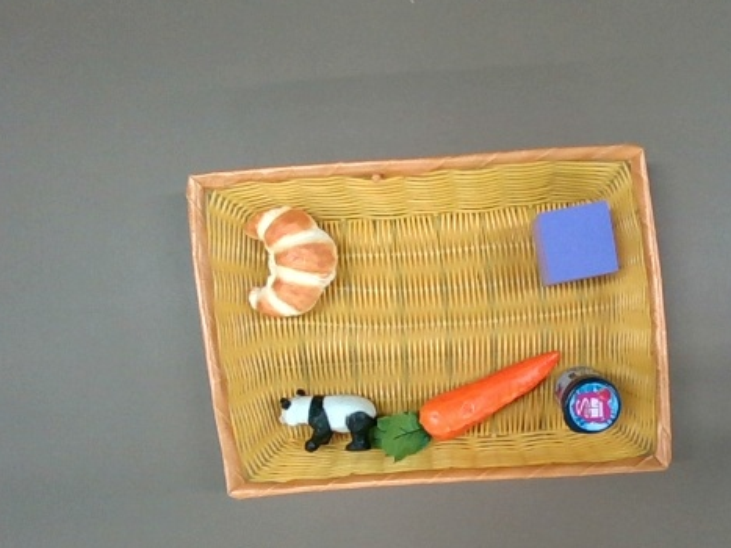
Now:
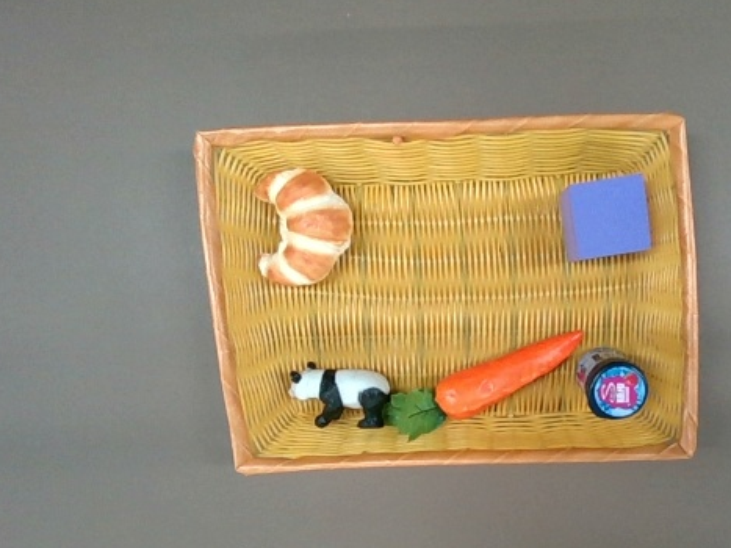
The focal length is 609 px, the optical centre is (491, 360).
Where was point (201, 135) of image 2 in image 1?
[193, 178]
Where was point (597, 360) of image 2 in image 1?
[572, 378]
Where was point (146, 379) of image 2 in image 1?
[142, 411]
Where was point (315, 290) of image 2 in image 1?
[303, 320]
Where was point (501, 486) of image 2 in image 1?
[487, 504]
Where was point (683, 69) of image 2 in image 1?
[643, 104]
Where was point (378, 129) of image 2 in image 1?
[357, 167]
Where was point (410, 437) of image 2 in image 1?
[396, 458]
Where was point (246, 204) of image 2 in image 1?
[236, 241]
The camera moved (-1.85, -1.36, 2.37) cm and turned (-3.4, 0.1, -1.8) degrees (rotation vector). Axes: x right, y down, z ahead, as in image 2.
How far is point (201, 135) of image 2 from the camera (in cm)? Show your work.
Same point in image 1: (193, 178)
Lens distortion: small
Without the rotation = (193, 178) rotated by (3.4, -0.1, 1.8) degrees = (192, 128)
Parallax in x = 192 − 201 = -9 px, too small to triangulate
Estimated depth ≈ 47.9 cm
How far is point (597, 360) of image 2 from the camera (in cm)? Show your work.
Same point in image 1: (572, 378)
Lens distortion: small
Without the rotation = (572, 378) rotated by (3.4, -0.1, 1.8) degrees = (571, 344)
Parallax in x = 571 − 597 = -26 px
Pixels from centre = 571 − 491 = 80 px
Depth = (focal length × move right − pixels from centre × move ahead) ÷ parallax = (609 × (-1.85) − 80 × 2.37) ÷ (-26) = (-1126.65 − 189.6) ÷ (-26) = -1316.25 ÷ (-26) = 50.6 cm
